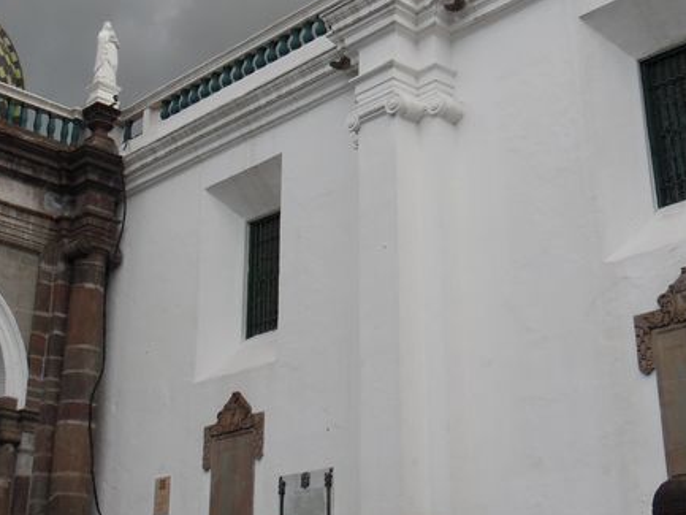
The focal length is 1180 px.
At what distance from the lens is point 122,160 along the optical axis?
15477mm

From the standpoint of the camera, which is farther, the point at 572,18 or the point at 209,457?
the point at 209,457

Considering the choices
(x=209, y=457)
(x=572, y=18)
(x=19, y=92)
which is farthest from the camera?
(x=19, y=92)

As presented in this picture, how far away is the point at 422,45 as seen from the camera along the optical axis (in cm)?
1183

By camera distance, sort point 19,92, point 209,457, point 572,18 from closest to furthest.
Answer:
point 572,18 → point 209,457 → point 19,92

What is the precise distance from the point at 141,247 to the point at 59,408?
220 cm

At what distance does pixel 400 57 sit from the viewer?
38.1ft

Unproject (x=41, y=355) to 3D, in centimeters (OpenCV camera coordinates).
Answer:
(-367, 118, 1447)

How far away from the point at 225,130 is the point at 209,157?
18.4 inches

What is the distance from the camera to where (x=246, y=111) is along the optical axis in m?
13.8

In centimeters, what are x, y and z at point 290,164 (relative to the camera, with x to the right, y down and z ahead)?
(-59, -106, 1318)

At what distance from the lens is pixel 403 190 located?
11172 mm

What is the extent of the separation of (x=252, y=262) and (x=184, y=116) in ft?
7.41

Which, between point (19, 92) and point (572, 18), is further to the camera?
point (19, 92)

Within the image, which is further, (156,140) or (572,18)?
(156,140)

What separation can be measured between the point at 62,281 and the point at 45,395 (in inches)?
59.2

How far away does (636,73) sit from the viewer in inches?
417

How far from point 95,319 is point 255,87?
3.67 metres

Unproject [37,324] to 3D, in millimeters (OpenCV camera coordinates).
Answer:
(-3776, 808, 14625)

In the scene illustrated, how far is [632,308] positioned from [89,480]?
744 cm

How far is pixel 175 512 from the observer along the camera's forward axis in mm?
13176

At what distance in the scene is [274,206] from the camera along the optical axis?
14.0m

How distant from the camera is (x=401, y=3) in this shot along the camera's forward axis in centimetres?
1165
